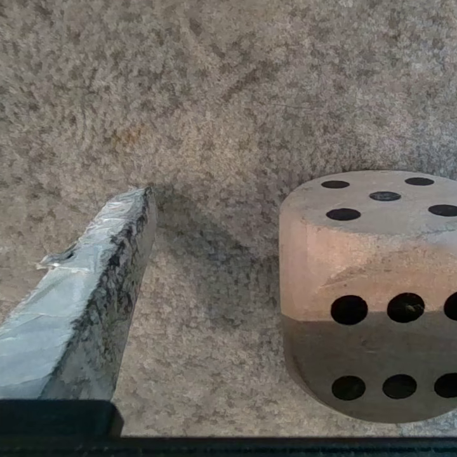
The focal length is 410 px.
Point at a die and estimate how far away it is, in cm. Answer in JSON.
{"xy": [396, 275], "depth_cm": 8.0}
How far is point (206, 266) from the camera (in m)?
0.15
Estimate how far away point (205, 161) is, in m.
0.13
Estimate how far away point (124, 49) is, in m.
0.12
